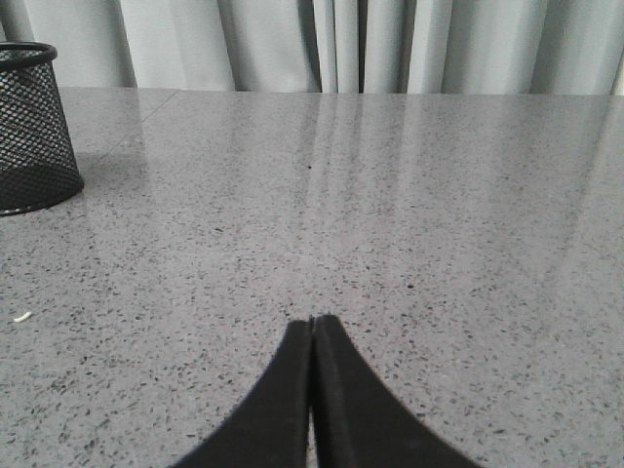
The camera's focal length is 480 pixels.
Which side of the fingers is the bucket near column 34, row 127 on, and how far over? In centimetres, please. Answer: Left: 17.6 cm.
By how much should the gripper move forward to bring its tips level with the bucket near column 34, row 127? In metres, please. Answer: 0.212 m.
